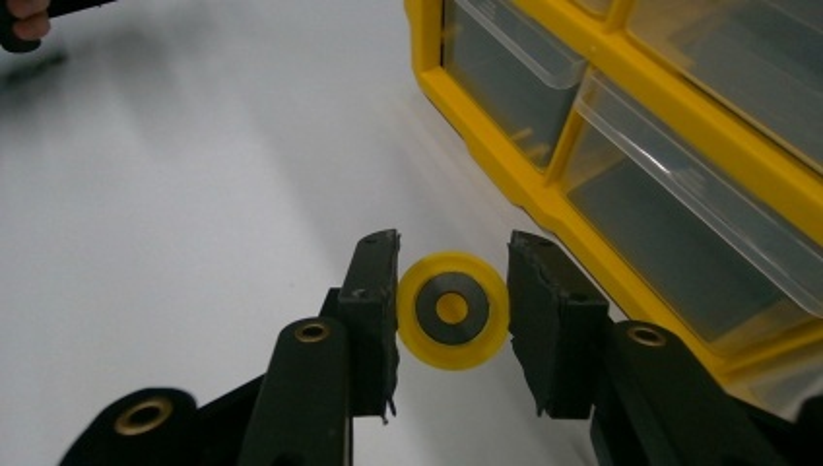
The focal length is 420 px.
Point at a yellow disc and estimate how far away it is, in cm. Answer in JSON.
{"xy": [466, 354], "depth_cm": 8.4}
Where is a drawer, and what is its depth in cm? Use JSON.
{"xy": [730, 265], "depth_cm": 16.3}
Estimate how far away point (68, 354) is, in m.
0.227
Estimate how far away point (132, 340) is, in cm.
22.9
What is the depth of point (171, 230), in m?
0.265
